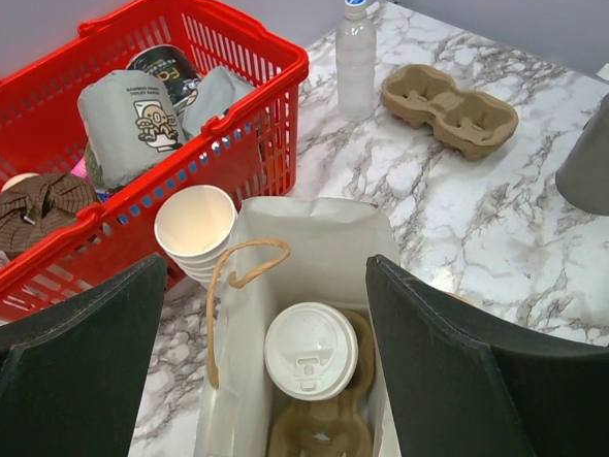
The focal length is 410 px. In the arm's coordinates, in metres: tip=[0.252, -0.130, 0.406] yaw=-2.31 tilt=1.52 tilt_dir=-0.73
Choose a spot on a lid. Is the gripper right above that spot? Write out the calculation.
Lid: at (312, 349)
Where the gripper would land: (323, 429)
Offset right in the picture ≈ -0.001 m
Offset up in the picture ≈ 0.052 m
Picture right, in the arm's axes = (cos(yaw), sin(yaw)) = (cos(-2.31), sin(-2.31)) = (-0.674, -0.739)
Picture up, in the arm's axes = (-sin(yaw), cos(yaw)) = (0.739, -0.674)
Move = offset right * picture right + offset up * picture up = -0.001 * (-0.674, -0.739) + 0.052 * (0.739, -0.674) = (0.039, -0.034) m
New position = tip + move = (0.252, -0.130) + (0.039, -0.034) = (0.291, -0.164) m
Distance to move = sqrt(0.039^2 + (-0.034)^2) = 0.052 m
Lined up (within 0.02 m)? 0.052 >= 0.02, so no
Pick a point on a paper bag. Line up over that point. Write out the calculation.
Paper bag: at (330, 235)
Where the gripper would land: (323, 429)
Offset right in the picture ≈ 0.025 m
Offset up in the picture ≈ 0.114 m
Picture right, in the arm's axes = (cos(yaw), sin(yaw)) = (cos(-2.31), sin(-2.31)) = (-0.674, -0.739)
Picture up, in the arm's axes = (-sin(yaw), cos(yaw)) = (0.739, -0.674)
Move = offset right * picture right + offset up * picture up = 0.025 * (-0.674, -0.739) + 0.114 * (0.739, -0.674) = (0.067, -0.095) m
New position = tip + move = (0.252, -0.130) + (0.067, -0.095) = (0.319, -0.225) m
Distance to move = sqrt(0.067^2 + (-0.095)^2) = 0.116 m
Lined up before moving (within 0.02 m)? 0.116 >= 0.02, so no
